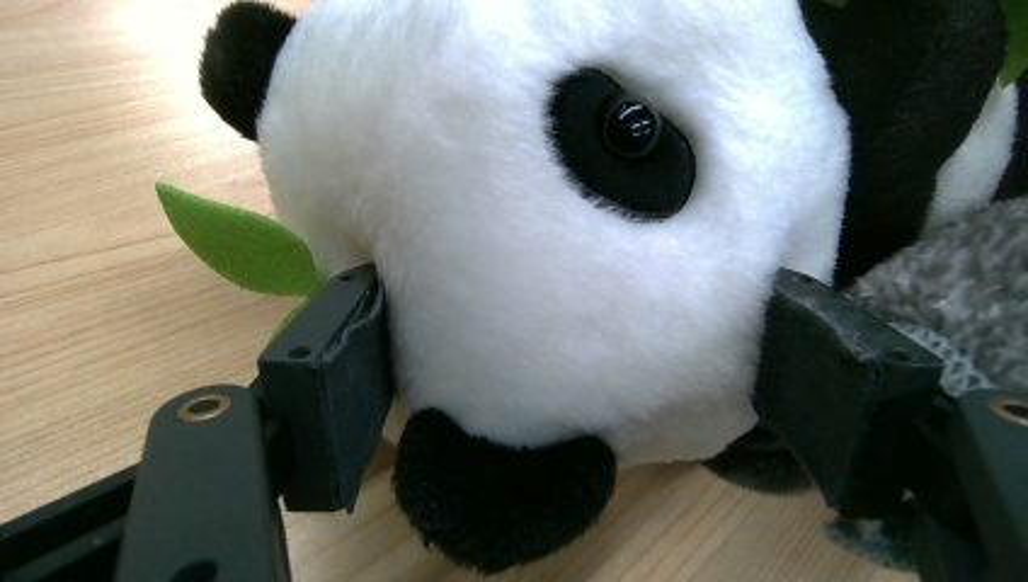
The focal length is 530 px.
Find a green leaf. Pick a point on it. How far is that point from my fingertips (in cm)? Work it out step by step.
Where the fingertips would meet: at (561, 300), depth ≈ 11.2 cm
Green leaf: at (236, 243), depth ≈ 11.4 cm
Forward = object depth − fingertip depth = 11.4 − 11.2 = 0.2 cm
Right of the fingertips ≈ -7.0 cm
Down from the fingertips ≈ -1.2 cm
Total distance = √(forward² + right² + down²) = √(0.2² + (-7.0)² + (-1.2)²) = 7.1 cm
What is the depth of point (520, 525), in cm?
7.7
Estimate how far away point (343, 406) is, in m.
0.071
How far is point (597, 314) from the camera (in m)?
0.076
